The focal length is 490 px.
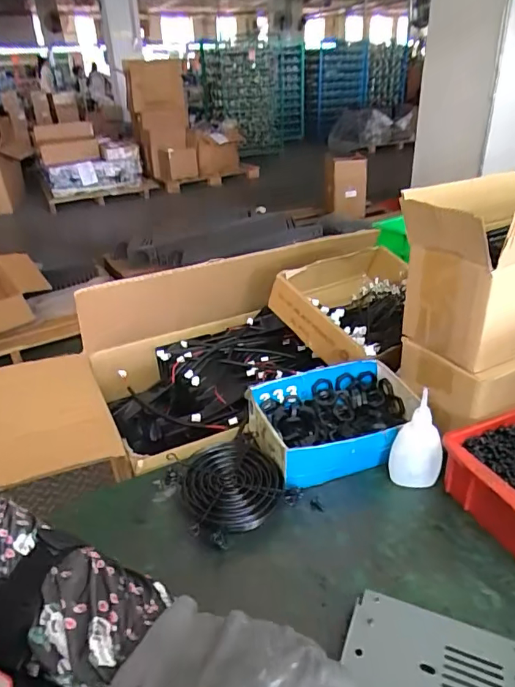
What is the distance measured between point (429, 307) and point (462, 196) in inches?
5.06

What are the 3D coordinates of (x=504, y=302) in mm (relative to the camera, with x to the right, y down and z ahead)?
(213, -35, 420)

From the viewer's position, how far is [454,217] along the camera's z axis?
39.8 centimetres

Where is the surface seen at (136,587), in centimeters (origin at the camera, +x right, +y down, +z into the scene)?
(-7.3, 14.7, 29.4)

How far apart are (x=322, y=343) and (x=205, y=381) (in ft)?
0.529

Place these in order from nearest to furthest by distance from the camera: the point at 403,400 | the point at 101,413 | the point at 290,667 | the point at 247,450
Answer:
the point at 290,667, the point at 247,450, the point at 403,400, the point at 101,413

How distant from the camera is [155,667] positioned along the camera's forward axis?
259mm

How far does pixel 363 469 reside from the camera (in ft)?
1.541

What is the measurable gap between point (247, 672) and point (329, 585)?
0.134 meters

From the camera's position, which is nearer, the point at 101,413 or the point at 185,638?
the point at 185,638

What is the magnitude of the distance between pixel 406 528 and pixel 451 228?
0.256 metres

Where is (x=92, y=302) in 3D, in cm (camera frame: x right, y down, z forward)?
(-23.1, -5.7, 68.2)

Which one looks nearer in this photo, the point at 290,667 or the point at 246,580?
the point at 290,667

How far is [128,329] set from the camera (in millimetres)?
748

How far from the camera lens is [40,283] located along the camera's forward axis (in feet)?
8.501

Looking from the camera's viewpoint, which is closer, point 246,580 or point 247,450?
point 246,580

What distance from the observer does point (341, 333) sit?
588 millimetres

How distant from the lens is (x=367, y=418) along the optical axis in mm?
517

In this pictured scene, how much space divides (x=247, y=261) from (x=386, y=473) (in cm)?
36.6

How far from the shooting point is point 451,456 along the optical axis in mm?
413

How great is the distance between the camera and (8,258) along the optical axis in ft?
8.576

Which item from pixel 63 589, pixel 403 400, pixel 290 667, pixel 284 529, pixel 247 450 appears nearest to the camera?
pixel 290 667

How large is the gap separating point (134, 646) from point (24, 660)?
0.085 metres
